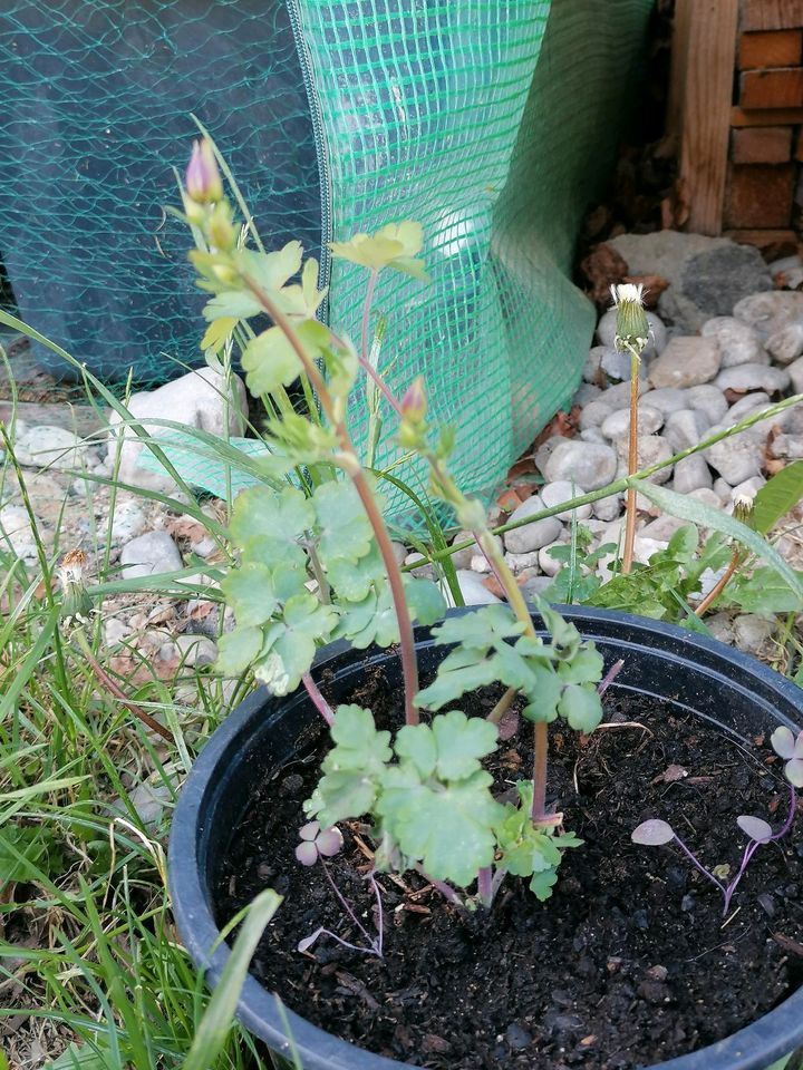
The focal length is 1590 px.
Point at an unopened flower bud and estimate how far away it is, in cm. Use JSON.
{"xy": [74, 589], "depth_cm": 72.3}
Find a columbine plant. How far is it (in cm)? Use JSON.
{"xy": [368, 589], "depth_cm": 58.1}
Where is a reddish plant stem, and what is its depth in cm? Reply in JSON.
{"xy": [364, 497], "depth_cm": 52.3}
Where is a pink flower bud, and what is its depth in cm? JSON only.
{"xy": [203, 174], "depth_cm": 47.8}
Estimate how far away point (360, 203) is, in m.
0.876
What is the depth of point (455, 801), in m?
0.531
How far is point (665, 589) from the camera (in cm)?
83.5
